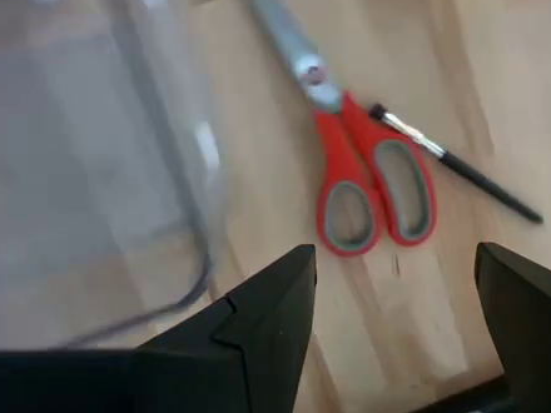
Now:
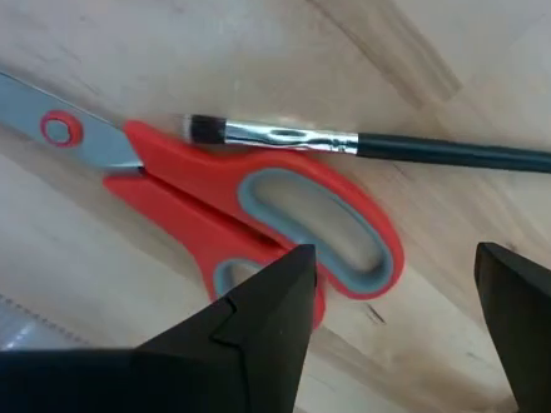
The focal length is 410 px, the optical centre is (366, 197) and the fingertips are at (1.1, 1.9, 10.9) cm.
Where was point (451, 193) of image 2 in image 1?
[469, 205]
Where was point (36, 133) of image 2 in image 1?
[301, 71]
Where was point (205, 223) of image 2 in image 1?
[349, 154]
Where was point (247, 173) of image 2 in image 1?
[385, 139]
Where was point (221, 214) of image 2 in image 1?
[358, 155]
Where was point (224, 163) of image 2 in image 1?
[379, 128]
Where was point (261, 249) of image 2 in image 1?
[368, 183]
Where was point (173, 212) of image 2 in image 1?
[339, 141]
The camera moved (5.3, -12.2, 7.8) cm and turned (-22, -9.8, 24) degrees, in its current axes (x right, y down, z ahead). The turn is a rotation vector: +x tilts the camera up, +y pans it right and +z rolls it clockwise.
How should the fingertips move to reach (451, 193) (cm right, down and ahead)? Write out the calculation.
Match in image 1: (469, 205)
Lens distortion: small
With the camera's turn undone = (469, 205) rotated by (22, 9.8, -24) degrees = (517, -28)
Parallax in y = -28 − 193 = -221 px
Pixels from centre = -28 − 197 = -225 px
Depth = (focal length × move down − pixels from centre × move ahead) / parallax = (410 × (-12.2) − (-225) × 7.8) / (-221) = (-5002 − (-1755)) / (-221) = -3247 / (-221) = 14.7 cm
Right of the camera = (x − centre x) × depth / focal length = (451 − 366) × 14.7 / 410 = 3.0 cm
Down from the camera = (y − centre y) × depth / focal length = (193 − 197) × 14.7 / 410 = -0.1 cm
Offset = (right, down, depth) − fingertips = (3.0, -0.1, 14.7) − (1.1, 1.9, 10.9) = (1.9, -2.0, 3.8) cm
Is that point where the fingertips would close? no
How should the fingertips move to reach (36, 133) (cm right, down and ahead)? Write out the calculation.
Match in image 1: (301, 71)
Lens distortion: small
With the camera's turn undone = (301, 71) rotated by (22, 9.8, -24) degrees = (274, -91)
Parallax in x = 274 − 36 = 238 px
Pixels from centre = 274 − 366 = -92 px
Depth = (focal length × move right − pixels from centre × move ahead) / parallax = (410 × 5.3 − (-92) × 7.8) / 238 = (2173 − (-717.6)) / 238 = 2890.6 / 238 = 12.1 cm
Right of the camera ≈ -9.9 cm
Down from the camera ≈ -1.9 cm
Offset = (right, down, depth) − fingertips = (-9.9, -1.9, 12.1) − (1.1, 1.9, 10.9) = (-11.0, -3.8, 1.2) cm
Is that point where the fingertips would close? no
